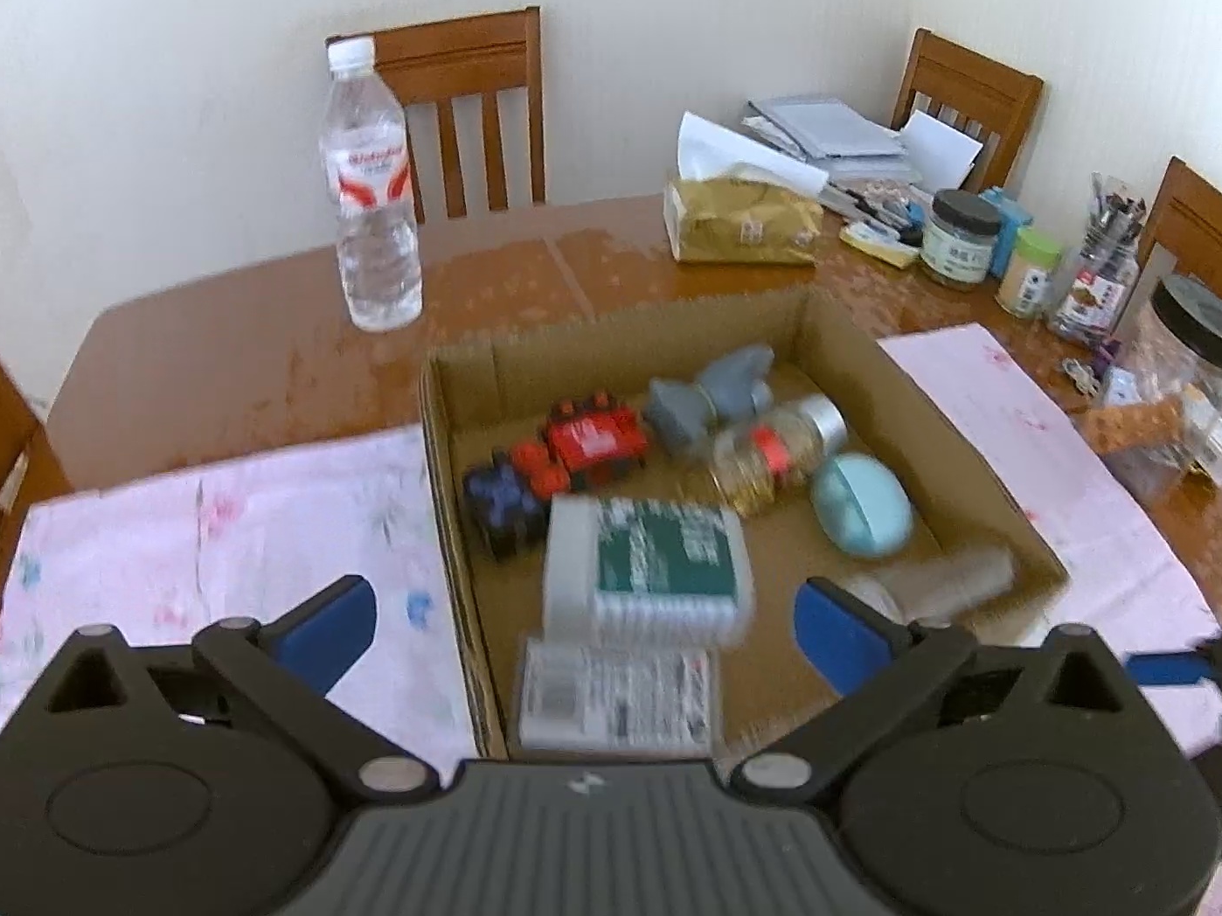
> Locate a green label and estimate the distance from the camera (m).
x=649, y=572, 0.247 m
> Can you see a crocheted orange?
no
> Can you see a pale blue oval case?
yes
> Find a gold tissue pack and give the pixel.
x=741, y=218
